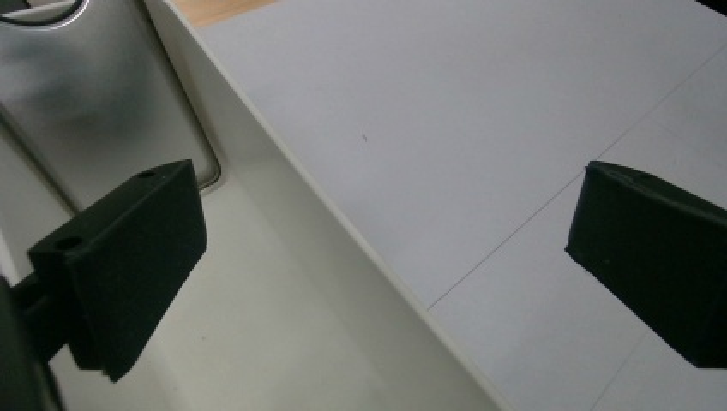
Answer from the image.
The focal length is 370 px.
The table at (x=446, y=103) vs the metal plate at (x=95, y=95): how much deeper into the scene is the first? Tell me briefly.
Depth-wise, the table at (x=446, y=103) exceeds the metal plate at (x=95, y=95) by 118 millimeters.
